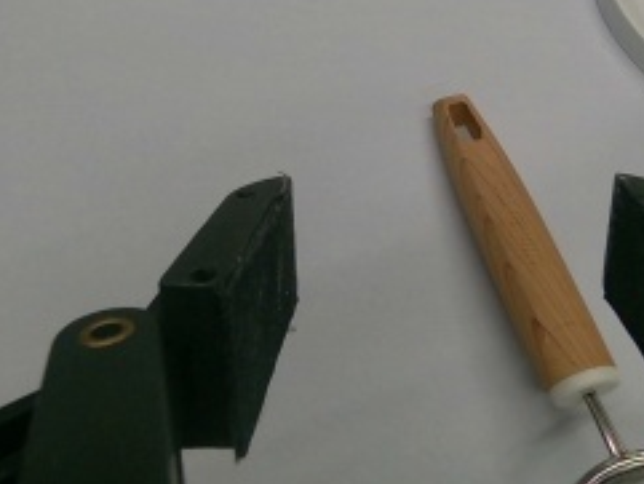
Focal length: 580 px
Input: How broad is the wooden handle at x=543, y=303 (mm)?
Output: About 21mm across.
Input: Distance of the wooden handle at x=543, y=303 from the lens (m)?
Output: Somewhere near 0.162m.
